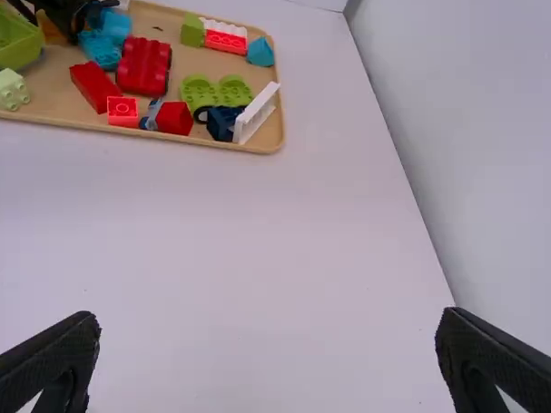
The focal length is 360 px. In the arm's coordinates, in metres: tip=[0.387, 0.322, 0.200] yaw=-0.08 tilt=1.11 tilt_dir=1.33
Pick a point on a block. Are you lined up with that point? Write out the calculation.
Block: pixel (5, 88)
Spot straight below the gripper: below the image
Offset right in the image ≈ -0.221 m
Offset up in the image ≈ 0.277 m
Image right, in the arm's axes = (cos(yaw), sin(yaw)) = (cos(-0.08), sin(-0.08)) = (0.997, -0.080)
Image up, in the arm's axes = (-sin(yaw), cos(yaw)) = (0.080, 0.997)
Move = offset right × image right + offset up × image up = -0.221 × (0.997, -0.080) + 0.277 × (0.080, 0.997) = (-0.198, 0.294) m
Goal = tip + move = (0.387, 0.322) + (-0.198, 0.294) = (0.189, 0.616) m
Length of the move = √((-0.198)² + 0.294²) = 0.354 m
Lined up (within 0.02 m)? 0.354 ≥ 0.02, so no
